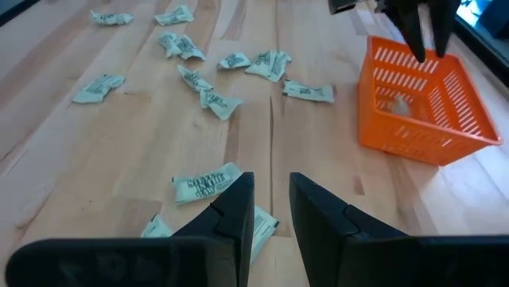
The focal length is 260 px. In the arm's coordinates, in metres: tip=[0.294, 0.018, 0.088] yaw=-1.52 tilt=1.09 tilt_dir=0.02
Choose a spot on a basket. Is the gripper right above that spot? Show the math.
Basket: at (446, 130)
Spot straight below the gripper: (258, 264)
Offset right in the image ≈ 0.156 m
Offset up in the image ≈ 0.095 m
Image right, in the arm's axes = (cos(yaw), sin(yaw)) = (cos(-1.52), sin(-1.52)) = (0.051, -0.999)
Image up, in the arm's axes = (-sin(yaw), cos(yaw)) = (0.999, 0.051)
Move = offset right × image right + offset up × image up = 0.156 × (0.051, -0.999) + 0.095 × (0.999, 0.051) = (0.103, -0.151) m
New position = tip + move = (0.294, 0.018) + (0.103, -0.151) = (0.397, -0.133) m
Distance to move = √(0.103² + (-0.151)²) = 0.183 m
Lined up (within 0.02 m)? 0.183 ≥ 0.02, so no
